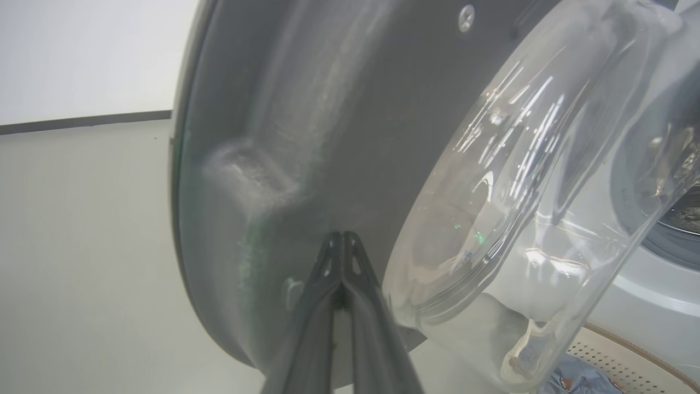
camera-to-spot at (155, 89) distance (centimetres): 121.5
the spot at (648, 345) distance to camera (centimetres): 45.2
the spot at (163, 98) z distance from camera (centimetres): 125.2
